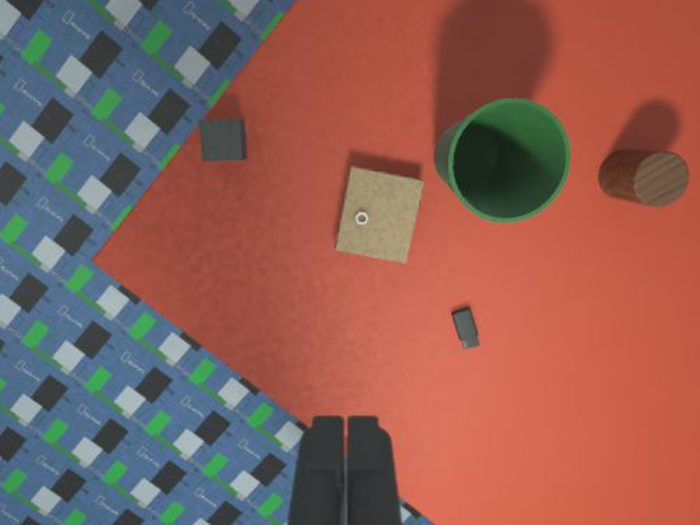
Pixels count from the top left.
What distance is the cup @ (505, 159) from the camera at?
46.9 cm

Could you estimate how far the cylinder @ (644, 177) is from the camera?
43.7 cm

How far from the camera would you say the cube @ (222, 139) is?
44.4 cm

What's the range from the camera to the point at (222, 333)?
51.1 cm

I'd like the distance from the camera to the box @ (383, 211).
47.2 cm

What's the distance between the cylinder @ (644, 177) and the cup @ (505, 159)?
10.2 cm

